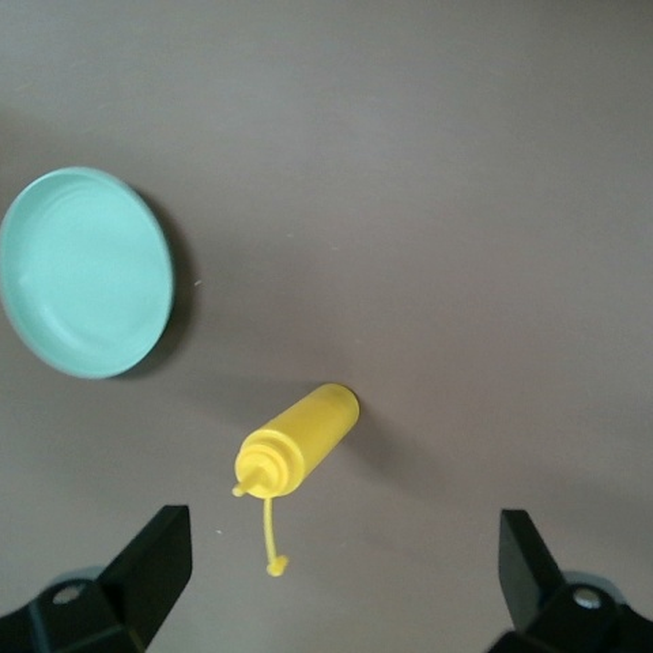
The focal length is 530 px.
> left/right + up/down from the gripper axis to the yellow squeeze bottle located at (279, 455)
5.6 centimeters to the left and 4.3 centimeters down
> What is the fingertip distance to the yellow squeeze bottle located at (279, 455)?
19.0 centimeters
